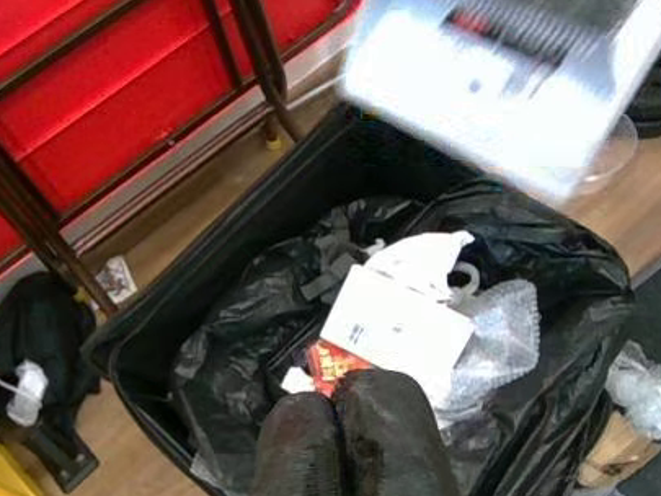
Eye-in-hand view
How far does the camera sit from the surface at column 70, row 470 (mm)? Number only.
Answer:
942
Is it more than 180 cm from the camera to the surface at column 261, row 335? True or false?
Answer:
false
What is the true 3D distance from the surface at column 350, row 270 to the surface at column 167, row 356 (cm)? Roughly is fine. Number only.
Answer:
23
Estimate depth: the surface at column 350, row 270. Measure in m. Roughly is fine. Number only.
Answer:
0.78
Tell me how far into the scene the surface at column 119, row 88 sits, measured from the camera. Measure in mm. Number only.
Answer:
890
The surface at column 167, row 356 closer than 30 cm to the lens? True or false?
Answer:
false
